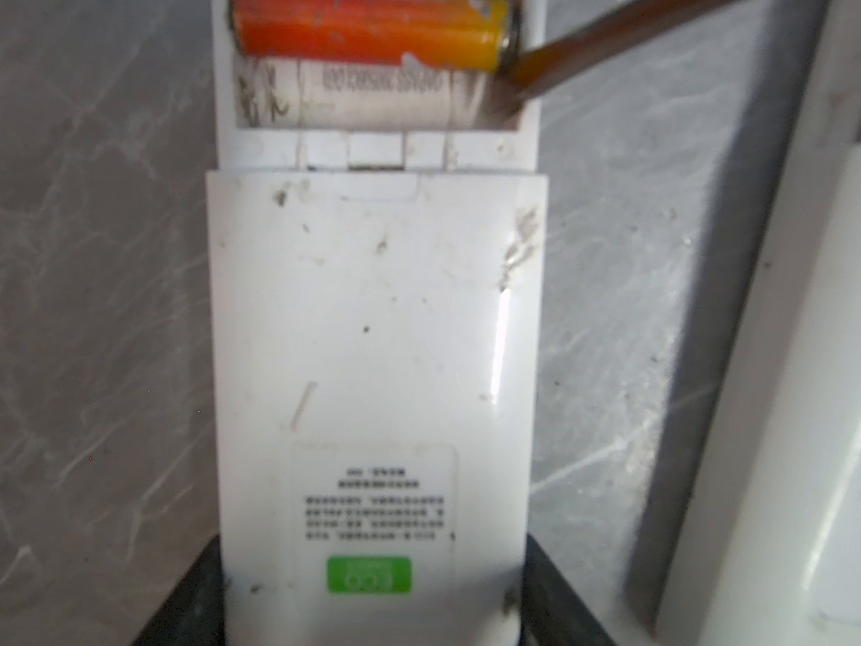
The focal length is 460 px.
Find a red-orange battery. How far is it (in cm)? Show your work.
Location: (291, 19)
Edge pixels: (229, 15), (515, 34)
Span in the image = √((515 − 229)² + (34 − 15)²) = 287 px
Actual span ≈ 4.5 cm
Depth = focal length × actual span / span in the image = 460 × 4.5 / 287 = 7.2 cm
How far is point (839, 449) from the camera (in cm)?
7.0
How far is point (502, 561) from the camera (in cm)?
8.0
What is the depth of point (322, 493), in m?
0.08
